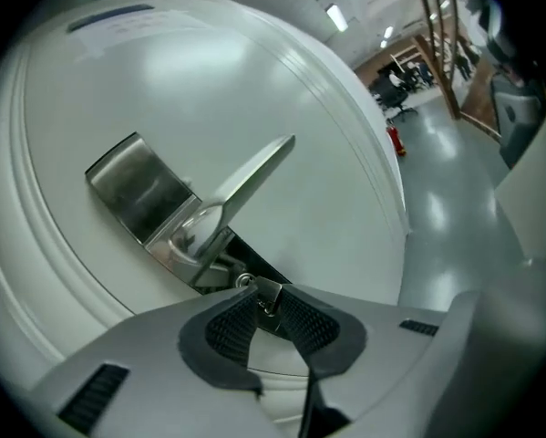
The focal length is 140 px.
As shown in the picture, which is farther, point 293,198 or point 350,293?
point 350,293

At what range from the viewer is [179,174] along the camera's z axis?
0.395 feet

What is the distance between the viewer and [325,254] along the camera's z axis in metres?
0.230

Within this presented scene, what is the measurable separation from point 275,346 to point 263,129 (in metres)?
0.319

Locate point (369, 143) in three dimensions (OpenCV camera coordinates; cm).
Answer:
(46.3, -35.9, 53.6)

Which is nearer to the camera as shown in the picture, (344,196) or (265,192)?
(265,192)

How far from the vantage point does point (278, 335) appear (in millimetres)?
148

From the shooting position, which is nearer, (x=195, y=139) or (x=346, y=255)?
(x=195, y=139)

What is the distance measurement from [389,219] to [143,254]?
30.93 inches

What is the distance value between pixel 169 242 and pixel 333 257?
0.826 ft

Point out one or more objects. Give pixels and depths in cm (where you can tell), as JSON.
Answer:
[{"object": "handle", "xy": [251, 179], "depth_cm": 8.6}, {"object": "plate", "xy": [136, 182]}, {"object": "small metal key", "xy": [266, 296]}]

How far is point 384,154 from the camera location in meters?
0.606

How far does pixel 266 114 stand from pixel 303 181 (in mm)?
131

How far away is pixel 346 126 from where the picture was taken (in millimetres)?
405

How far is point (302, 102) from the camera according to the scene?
27.2 centimetres

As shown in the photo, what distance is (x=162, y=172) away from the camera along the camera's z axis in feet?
0.343

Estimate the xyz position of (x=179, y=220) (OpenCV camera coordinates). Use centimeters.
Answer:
(-8.3, 0.1, 10.8)

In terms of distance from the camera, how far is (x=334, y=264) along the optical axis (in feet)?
0.798
